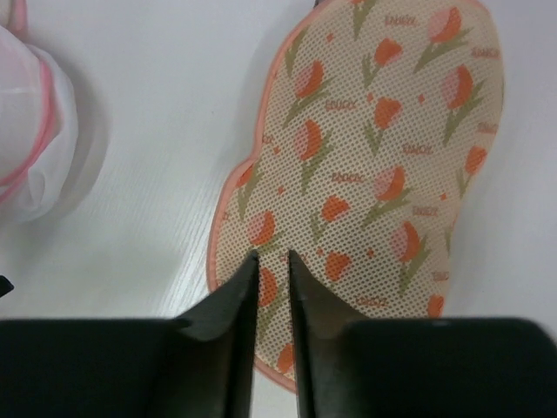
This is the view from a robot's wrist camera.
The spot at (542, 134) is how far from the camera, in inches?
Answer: roughly 11.2 inches
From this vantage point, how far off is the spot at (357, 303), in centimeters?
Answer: roughly 25.1 centimeters
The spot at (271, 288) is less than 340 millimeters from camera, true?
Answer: yep
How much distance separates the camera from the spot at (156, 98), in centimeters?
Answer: roughly 32.1 centimeters
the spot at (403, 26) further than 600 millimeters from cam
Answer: nope
